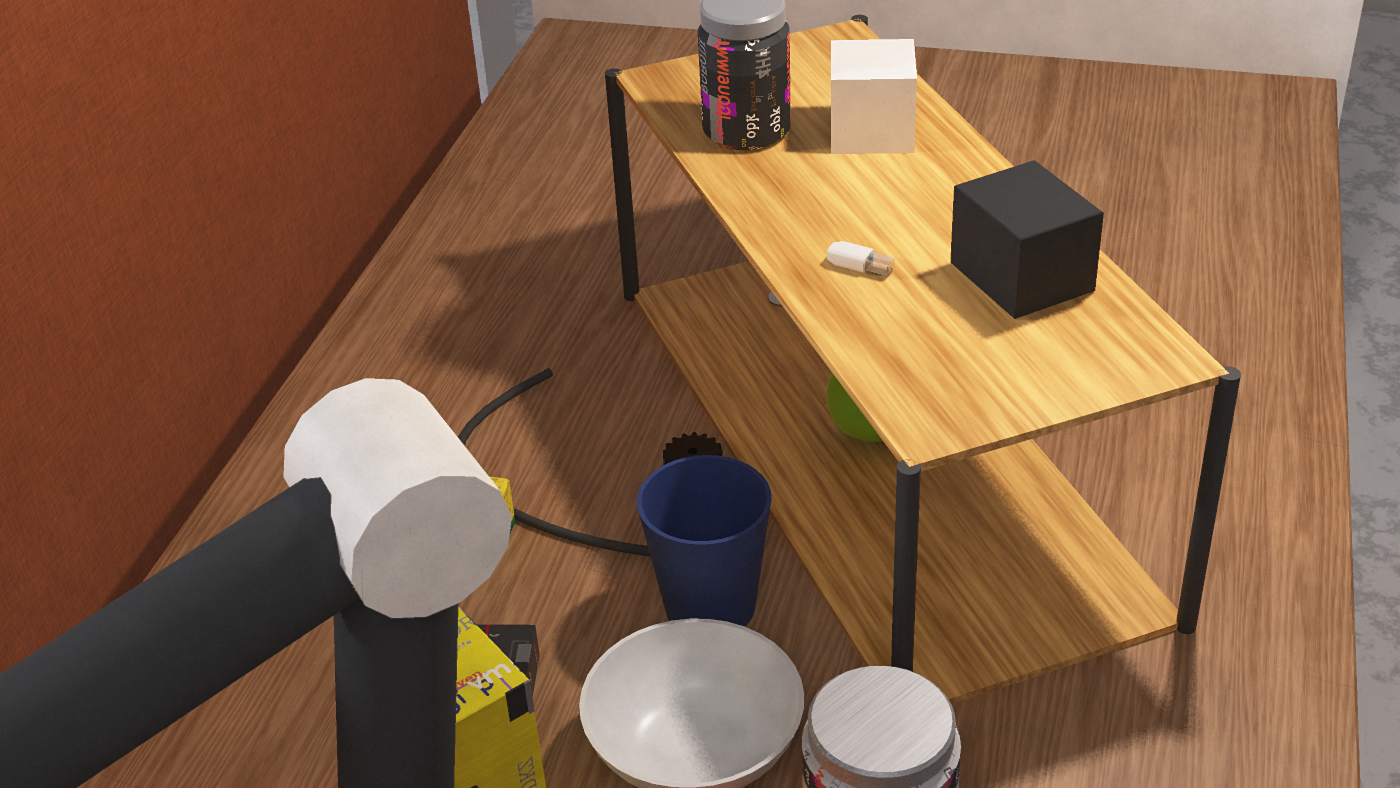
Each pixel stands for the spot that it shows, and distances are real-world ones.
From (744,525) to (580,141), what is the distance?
2.020 feet

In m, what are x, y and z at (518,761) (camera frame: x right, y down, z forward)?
(-0.101, 0.205, 1.001)

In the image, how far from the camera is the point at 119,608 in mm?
735

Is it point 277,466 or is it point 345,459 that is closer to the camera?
point 345,459

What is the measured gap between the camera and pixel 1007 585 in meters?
1.183

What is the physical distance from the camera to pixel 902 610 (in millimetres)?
1035

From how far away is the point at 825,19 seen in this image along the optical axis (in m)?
1.806

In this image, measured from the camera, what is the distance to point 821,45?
1.368m

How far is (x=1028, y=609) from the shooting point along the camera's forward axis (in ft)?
3.821

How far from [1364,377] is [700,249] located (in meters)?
1.291

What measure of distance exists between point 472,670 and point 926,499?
1.313 feet

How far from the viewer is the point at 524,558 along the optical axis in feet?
4.046

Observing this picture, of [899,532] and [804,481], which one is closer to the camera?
[899,532]

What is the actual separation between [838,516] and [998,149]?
1.728 feet

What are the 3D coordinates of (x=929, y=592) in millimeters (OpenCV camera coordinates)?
(151, 131, 1181)

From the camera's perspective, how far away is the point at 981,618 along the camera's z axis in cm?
116.0

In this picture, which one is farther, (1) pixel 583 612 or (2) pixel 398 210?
(2) pixel 398 210
